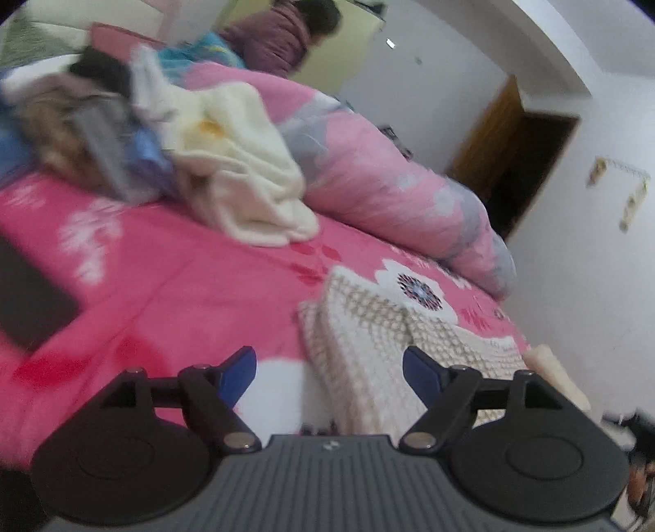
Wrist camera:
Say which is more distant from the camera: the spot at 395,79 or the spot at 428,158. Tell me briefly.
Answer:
The spot at 428,158, I'd say.
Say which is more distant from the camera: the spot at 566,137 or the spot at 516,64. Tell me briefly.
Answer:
The spot at 516,64, I'd say.
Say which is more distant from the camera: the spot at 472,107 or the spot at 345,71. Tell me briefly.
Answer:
The spot at 472,107, I'd say.
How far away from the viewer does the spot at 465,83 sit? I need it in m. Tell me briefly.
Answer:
Around 2.24 metres.
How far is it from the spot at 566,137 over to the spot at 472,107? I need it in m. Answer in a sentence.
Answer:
That's roughly 0.96 metres.
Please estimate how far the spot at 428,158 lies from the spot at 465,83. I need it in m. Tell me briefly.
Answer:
About 0.89 metres apart.
